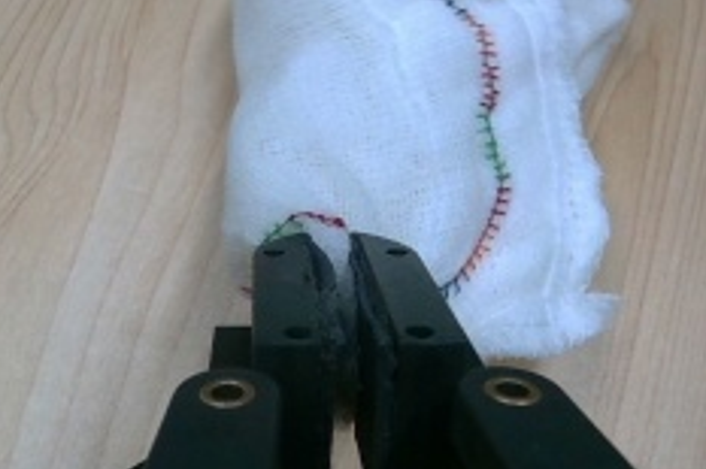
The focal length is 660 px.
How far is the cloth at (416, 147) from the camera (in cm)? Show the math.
True size ≈ 6.9 cm
Endpoints: (231, 140), (588, 154)
Size in pixels = √((588 - 231)² + (154 - 140)²) = 357 px
Distance from the camera = focal length × true size / size in pixels = 660 × 6.9 / 357 = 12.8 cm
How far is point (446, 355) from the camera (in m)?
0.076
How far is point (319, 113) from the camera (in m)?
0.112
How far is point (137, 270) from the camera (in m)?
0.159
